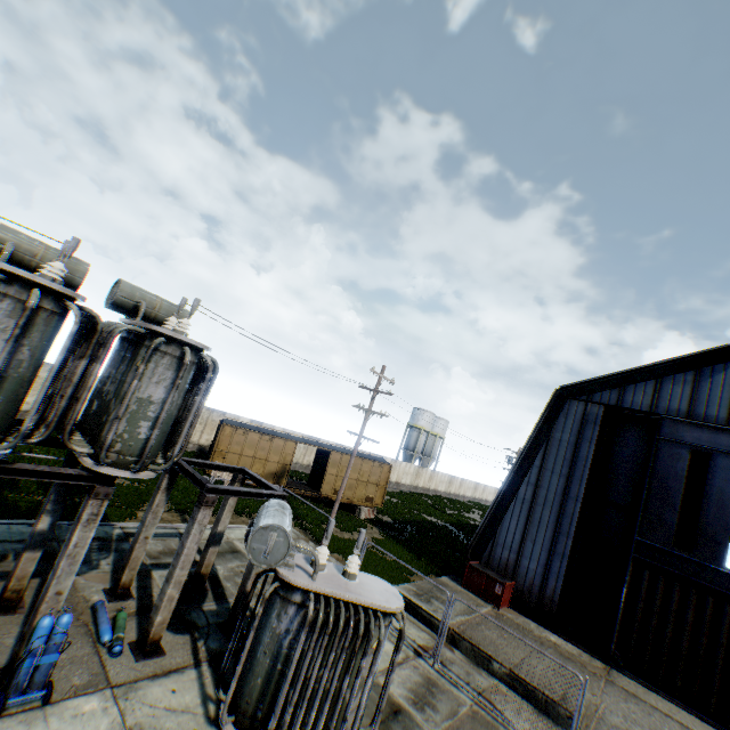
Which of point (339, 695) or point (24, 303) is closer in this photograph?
point (24, 303)

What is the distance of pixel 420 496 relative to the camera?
1912 inches

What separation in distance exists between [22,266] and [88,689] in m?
8.23

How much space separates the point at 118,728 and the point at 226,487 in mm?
4228

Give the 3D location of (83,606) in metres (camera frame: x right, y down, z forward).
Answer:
(-6.65, 5.71, 8.63)

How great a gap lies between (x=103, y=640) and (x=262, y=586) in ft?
11.3

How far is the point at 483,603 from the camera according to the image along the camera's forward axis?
1642cm

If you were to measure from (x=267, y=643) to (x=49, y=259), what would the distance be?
29.4 ft

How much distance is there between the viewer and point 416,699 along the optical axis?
947 centimetres

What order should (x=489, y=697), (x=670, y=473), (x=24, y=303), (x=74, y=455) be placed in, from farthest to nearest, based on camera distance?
(x=670, y=473) → (x=489, y=697) → (x=74, y=455) → (x=24, y=303)

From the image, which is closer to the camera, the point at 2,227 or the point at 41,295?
the point at 41,295

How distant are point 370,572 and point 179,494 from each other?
9.88m

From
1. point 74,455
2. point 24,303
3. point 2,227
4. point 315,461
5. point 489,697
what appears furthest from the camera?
point 315,461

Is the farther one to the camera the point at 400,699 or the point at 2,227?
the point at 400,699

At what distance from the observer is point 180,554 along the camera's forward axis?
8211 mm

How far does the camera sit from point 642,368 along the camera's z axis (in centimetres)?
1745

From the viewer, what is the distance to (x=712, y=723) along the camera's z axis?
41.5 ft

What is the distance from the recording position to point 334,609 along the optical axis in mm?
7180

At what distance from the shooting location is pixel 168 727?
6504 millimetres

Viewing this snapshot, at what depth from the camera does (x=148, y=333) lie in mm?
7305

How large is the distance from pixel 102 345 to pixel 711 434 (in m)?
21.4

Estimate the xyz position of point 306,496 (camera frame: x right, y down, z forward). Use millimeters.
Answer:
(-4443, 9965, 27609)

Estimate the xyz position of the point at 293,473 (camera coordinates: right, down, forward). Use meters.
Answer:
(-6.50, 9.93, 33.28)
